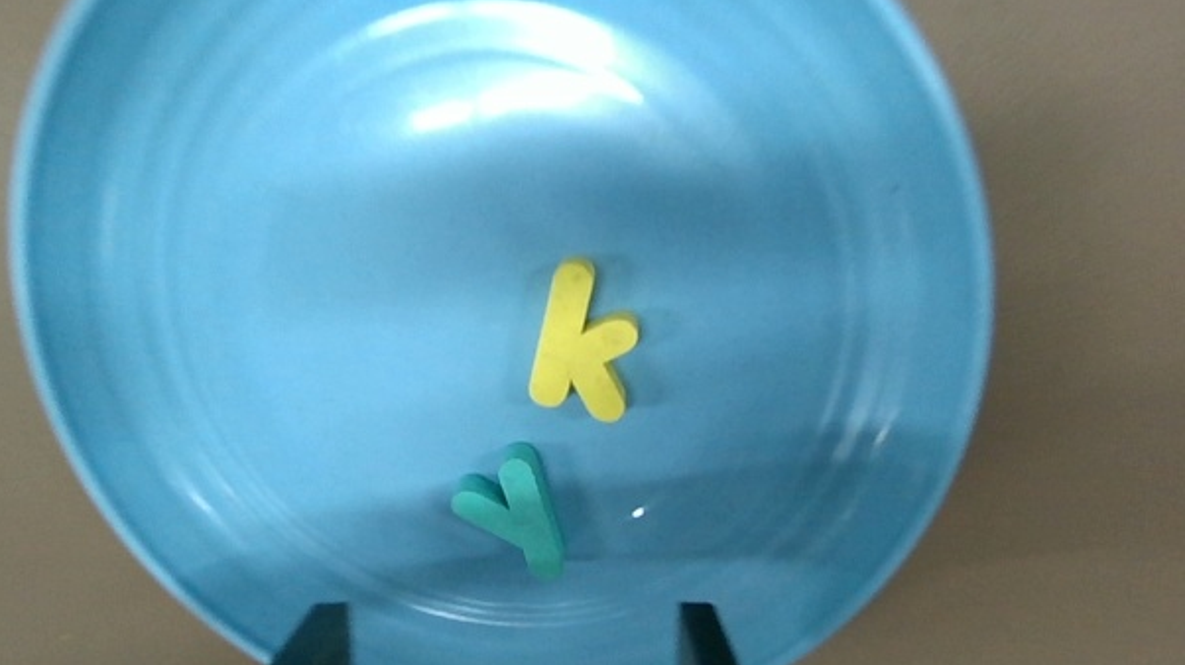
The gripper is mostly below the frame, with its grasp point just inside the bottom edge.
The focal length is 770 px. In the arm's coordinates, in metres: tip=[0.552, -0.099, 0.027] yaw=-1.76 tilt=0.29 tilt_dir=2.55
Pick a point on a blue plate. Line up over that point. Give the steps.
Blue plate: at (164, 221)
Going straight down, the gripper lands at: (529, 569)
Offset right in the picture ≈ -0.080 m
Offset up in the picture ≈ 0.086 m
Picture right, in the arm's axes = (cos(yaw), sin(yaw)) = (cos(-1.76), sin(-1.76)) = (-0.188, -0.982)
Picture up, in the arm's axes = (-sin(yaw), cos(yaw)) = (0.982, -0.188)
Move = offset right · picture right + offset up · picture up = -0.080 · (-0.188, -0.982) + 0.086 · (0.982, -0.188) = (0.099, 0.062) m
Goal = tip + move = (0.552, -0.099) + (0.099, 0.062) = (0.651, -0.037) m
Length of the move = √(0.099² + 0.062²) = 0.117 m
Lined up to begin with (within 0.02 m)? 0.117 ≥ 0.02, so no
